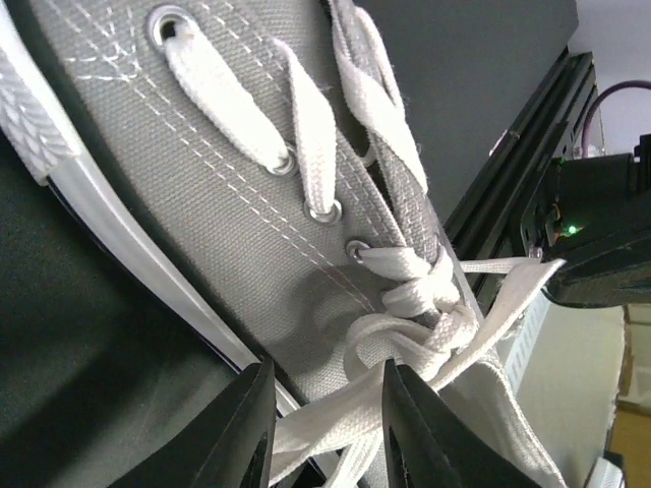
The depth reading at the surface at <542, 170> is 344 mm.
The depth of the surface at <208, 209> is 91 mm.
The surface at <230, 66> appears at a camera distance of 80 mm.
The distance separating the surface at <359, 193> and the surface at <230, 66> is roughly 38 mm.
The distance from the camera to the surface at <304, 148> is 87 mm.
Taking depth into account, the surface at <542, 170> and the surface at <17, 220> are 367 mm apart.
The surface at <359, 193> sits 93 mm from the camera.
